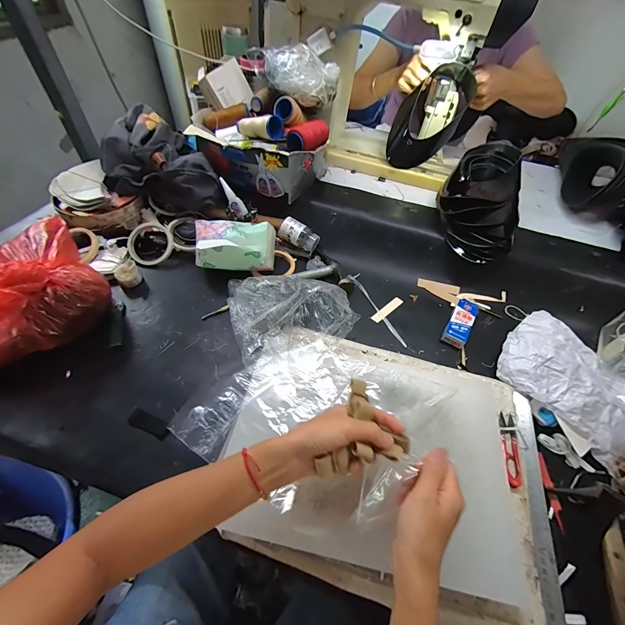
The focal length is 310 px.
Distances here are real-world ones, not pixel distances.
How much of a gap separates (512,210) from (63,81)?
1.009 m

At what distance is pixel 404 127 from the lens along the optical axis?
0.756 meters

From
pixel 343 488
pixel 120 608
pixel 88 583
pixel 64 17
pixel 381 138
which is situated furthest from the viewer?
pixel 64 17

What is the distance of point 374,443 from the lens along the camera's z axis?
32.3 centimetres

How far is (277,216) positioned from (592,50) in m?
1.987

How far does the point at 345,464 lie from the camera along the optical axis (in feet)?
1.031

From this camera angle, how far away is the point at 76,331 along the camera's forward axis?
0.491m

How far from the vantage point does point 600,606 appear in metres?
0.349

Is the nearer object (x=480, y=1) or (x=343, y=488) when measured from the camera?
(x=343, y=488)

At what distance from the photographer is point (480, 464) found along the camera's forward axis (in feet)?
1.313

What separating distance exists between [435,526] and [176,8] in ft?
7.023

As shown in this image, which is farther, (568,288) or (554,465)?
(568,288)

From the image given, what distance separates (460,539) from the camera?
360mm

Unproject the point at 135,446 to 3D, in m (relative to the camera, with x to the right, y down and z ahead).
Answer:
(-0.248, 0.188, 0.432)

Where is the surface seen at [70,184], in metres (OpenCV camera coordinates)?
(-0.538, -0.285, 0.683)

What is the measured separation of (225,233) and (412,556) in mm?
541

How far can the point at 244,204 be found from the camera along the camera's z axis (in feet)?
2.146

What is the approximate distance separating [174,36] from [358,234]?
5.342 ft

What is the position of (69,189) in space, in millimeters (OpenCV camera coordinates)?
(-531, -269, 673)

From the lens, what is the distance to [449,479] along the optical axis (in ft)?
1.055

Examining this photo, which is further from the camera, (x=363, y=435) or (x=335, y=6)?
(x=335, y=6)

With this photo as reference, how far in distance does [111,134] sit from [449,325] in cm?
85.6

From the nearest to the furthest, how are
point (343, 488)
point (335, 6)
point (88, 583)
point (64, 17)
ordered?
point (88, 583) < point (343, 488) < point (335, 6) < point (64, 17)
